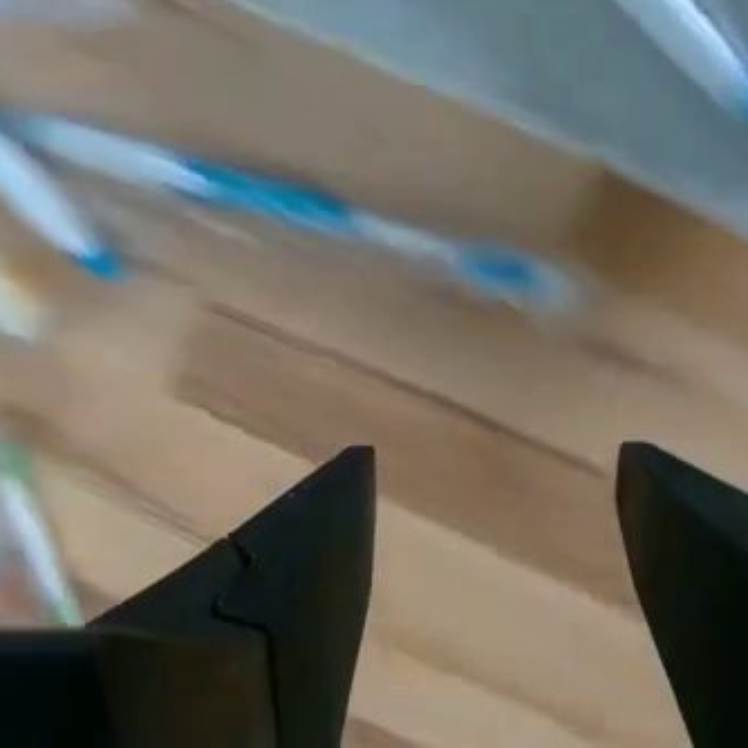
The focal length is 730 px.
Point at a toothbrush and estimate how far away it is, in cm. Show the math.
Location: (493, 267)
Edges: (20, 120), (577, 297)
Apparent size = sqrt((577 - 20)**2 + (297 - 120)**2) = 584 px
Actual size ~ 19.0 cm
Depth = focal length * actual size / apparent size = 730 * 19.0 / 584 = 23.8 cm
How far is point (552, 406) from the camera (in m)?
0.234
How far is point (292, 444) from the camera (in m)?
0.252
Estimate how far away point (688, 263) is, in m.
0.217
